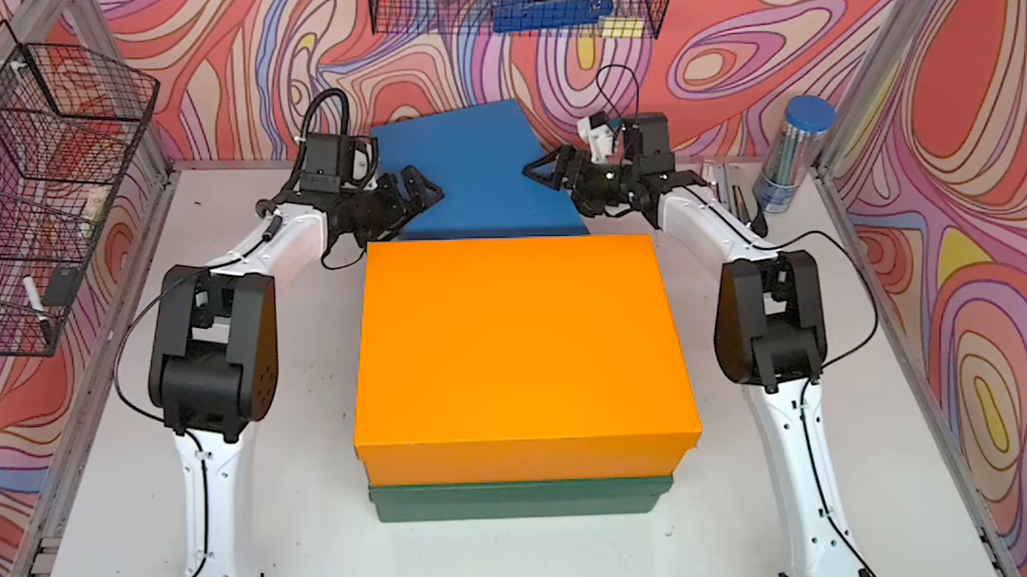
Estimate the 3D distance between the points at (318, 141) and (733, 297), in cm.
49.5
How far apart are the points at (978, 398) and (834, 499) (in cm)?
38.7
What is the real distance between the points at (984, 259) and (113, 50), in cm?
124.6
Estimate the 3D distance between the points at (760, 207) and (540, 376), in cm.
61.5
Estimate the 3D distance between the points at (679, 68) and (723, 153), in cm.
21.8
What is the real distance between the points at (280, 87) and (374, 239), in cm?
36.3
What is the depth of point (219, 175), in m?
1.239
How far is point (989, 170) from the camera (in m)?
0.881
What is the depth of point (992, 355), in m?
0.873
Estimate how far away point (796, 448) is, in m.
0.684
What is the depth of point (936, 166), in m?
0.980
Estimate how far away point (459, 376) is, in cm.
70.9
